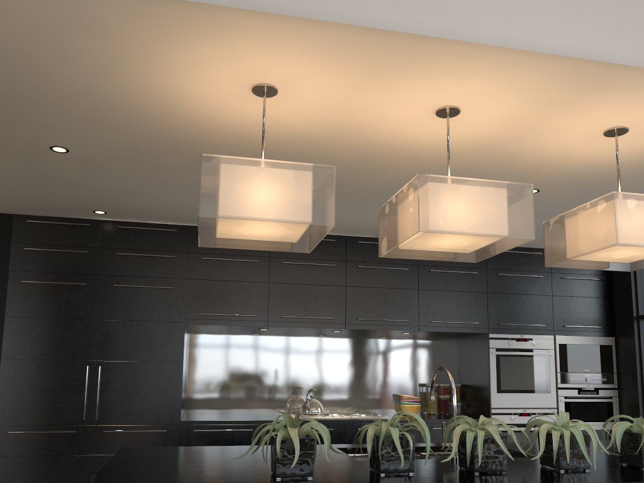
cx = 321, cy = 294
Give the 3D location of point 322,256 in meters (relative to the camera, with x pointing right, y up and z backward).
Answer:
(0.01, 0.35, -5.14)

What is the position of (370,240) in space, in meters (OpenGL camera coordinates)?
(0.46, 0.51, -5.26)

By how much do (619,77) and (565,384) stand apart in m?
3.76

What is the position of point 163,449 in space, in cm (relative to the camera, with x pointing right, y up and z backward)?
(-78, -76, -274)

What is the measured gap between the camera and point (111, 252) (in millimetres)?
4752

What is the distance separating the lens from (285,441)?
2.03m

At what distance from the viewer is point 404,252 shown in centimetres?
287

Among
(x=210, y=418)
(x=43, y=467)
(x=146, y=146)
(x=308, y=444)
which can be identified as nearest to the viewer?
(x=308, y=444)

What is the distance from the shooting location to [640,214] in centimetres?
256

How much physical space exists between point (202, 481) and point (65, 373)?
3.09 m

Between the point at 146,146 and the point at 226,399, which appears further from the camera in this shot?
the point at 226,399

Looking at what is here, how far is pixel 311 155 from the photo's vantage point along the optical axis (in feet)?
10.9

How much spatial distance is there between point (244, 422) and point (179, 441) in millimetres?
562

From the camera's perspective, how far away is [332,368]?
5725mm

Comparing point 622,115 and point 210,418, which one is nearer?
point 622,115

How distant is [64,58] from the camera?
231cm

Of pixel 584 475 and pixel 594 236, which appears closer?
pixel 584 475

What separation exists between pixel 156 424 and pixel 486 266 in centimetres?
341

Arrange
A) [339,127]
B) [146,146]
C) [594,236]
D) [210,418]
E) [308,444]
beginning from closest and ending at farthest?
[308,444], [594,236], [339,127], [146,146], [210,418]

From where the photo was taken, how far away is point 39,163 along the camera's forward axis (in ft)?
11.5

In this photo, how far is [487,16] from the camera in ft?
7.19

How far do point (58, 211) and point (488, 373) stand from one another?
4122 mm

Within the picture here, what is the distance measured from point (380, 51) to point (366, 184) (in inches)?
63.1
